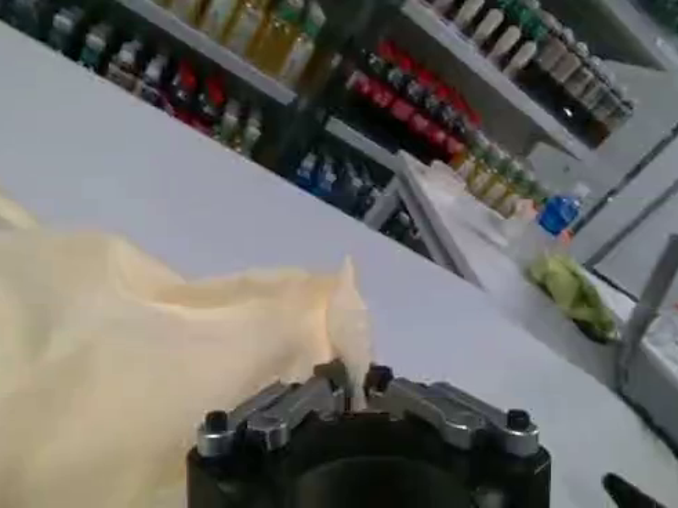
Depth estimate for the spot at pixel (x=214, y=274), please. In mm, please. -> Approximately 331 millimetres.
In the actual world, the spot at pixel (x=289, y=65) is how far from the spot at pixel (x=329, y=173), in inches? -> ~13 inches
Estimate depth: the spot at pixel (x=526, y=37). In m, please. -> The depth is 1.29 metres.
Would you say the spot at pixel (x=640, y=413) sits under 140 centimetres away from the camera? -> Yes
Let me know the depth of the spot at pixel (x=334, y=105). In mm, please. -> Around 1157 millimetres.
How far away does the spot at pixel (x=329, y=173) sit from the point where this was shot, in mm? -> Approximately 1389 millimetres.
